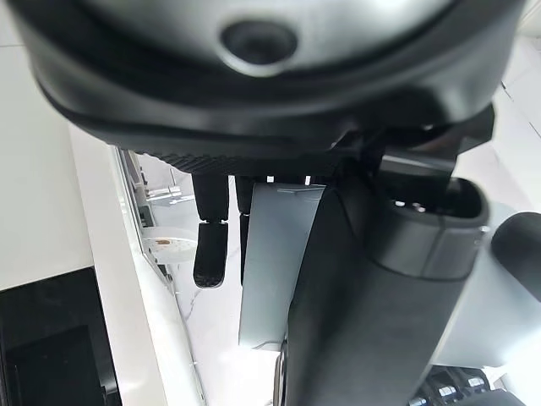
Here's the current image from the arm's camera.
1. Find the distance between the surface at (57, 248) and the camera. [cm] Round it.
~32 cm
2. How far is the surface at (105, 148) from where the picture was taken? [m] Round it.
~0.35 m
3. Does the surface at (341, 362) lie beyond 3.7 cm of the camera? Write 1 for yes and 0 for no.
1
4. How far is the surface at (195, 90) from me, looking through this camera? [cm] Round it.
~5 cm
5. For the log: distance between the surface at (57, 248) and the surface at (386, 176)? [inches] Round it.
~16 in
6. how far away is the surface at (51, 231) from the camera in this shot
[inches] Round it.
~13 in
